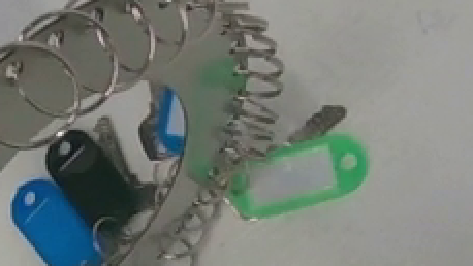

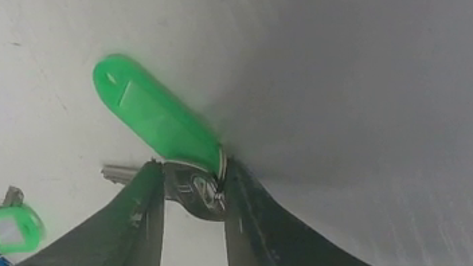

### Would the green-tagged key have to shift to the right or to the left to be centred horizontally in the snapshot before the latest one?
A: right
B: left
B

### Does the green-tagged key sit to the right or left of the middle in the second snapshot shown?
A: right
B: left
B

